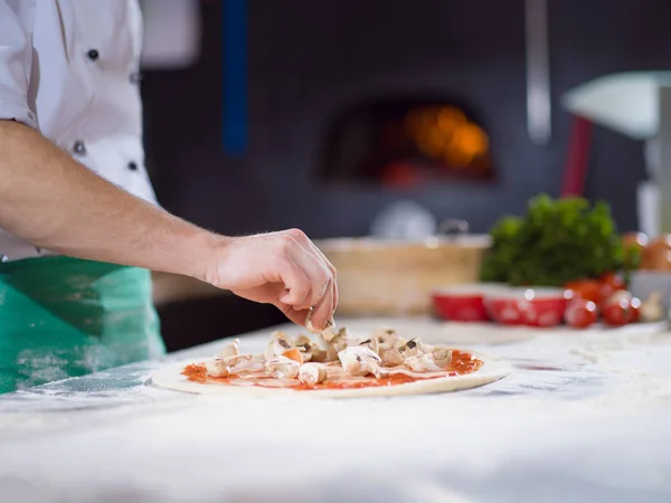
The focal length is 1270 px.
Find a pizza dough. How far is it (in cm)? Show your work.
Location: (409, 388)
Opposite edges: (154, 385), (510, 371)
Apparent size = sqrt((510 - 154)**2 + (385 - 371)**2) = 356 px
True size ~ 31.8 cm
Depth = focal length * true size / apparent size = 1270 * 31.8 / 356 = 113.4 cm
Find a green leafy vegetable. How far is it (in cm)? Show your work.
Location: (554, 244)
Opposite edges: (485, 257), (616, 233)
Apparent size = sqrt((616 - 485)**2 + (257 - 233)**2) = 133 px
True size ~ 18.4 cm
Depth = focal length * true size / apparent size = 1270 * 18.4 / 133 = 175.7 cm
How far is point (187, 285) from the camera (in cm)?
190.5
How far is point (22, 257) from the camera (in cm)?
128.4
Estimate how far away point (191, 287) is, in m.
1.921
